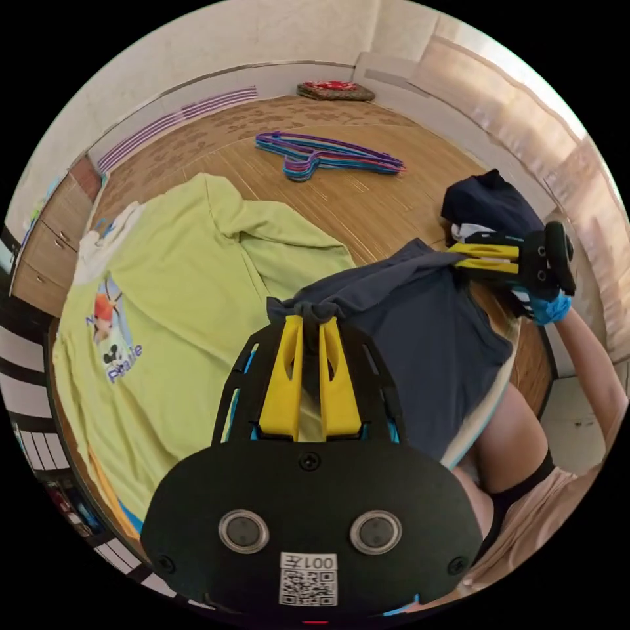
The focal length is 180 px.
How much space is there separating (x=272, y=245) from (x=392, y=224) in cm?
25.1

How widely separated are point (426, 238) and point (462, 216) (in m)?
0.103

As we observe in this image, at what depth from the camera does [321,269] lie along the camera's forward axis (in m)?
0.261

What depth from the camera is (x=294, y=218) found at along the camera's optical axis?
0.848ft

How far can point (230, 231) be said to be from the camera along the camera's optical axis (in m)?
0.223

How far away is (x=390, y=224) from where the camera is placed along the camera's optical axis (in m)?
0.332

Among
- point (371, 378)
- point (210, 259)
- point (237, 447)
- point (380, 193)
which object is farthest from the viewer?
point (380, 193)

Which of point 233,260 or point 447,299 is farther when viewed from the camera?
point 447,299

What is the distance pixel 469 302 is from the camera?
11.38 inches

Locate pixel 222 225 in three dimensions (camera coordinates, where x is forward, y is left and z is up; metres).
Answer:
(0.223, 0.137, 0.134)

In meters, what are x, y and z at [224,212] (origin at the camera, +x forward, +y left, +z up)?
(0.228, 0.141, 0.160)

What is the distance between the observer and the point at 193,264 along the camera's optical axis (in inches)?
7.87

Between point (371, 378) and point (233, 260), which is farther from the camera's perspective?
point (233, 260)

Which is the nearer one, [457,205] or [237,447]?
[237,447]

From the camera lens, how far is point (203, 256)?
8.20 inches

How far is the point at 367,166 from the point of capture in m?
0.380

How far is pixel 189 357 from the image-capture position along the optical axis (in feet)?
0.560

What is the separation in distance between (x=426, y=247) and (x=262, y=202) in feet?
1.031

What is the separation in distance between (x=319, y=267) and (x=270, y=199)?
21.4 cm

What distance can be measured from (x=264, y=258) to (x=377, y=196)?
1.044 feet

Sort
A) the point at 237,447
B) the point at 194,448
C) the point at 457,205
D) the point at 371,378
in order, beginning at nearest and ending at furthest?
1. the point at 237,447
2. the point at 371,378
3. the point at 194,448
4. the point at 457,205

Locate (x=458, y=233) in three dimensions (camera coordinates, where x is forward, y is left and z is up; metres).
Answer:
(0.295, -0.295, 0.180)

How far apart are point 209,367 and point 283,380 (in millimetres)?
143
